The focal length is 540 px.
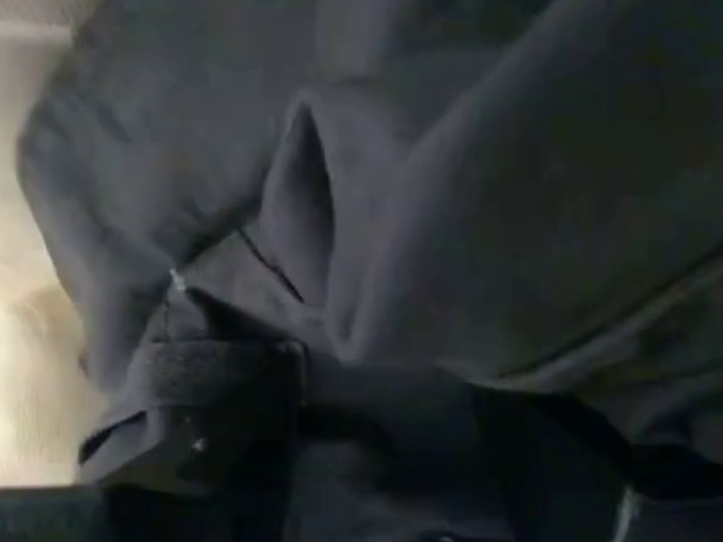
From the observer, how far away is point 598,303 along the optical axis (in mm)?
86

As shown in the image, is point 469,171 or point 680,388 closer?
point 469,171

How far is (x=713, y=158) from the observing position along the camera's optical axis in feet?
0.26

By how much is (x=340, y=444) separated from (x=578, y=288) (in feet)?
0.18

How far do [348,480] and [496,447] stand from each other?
0.03 m

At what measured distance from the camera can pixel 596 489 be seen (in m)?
0.07

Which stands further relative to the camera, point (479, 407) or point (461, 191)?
point (479, 407)

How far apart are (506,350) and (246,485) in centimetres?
4.7

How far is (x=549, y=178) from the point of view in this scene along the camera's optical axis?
0.08 meters

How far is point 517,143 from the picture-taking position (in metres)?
0.07

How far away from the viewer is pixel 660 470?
6.3 centimetres

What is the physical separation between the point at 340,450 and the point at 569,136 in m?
0.07

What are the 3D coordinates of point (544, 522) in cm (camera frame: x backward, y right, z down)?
(-7.8, 2.7, 3.7)

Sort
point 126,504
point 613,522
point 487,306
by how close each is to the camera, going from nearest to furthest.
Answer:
point 126,504, point 613,522, point 487,306

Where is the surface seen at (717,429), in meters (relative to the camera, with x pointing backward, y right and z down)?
(-0.102, 0.066, 0.030)

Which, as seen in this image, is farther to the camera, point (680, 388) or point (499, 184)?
point (680, 388)

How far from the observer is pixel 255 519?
0.225 ft

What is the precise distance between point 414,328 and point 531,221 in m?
0.02

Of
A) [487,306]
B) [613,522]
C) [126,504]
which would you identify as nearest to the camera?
[126,504]

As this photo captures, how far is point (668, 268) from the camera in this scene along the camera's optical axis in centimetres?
8.6

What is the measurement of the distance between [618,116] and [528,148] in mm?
13

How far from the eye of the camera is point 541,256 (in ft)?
0.27

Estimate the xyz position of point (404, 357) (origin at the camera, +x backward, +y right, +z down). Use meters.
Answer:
(-0.090, 0.007, 0.014)
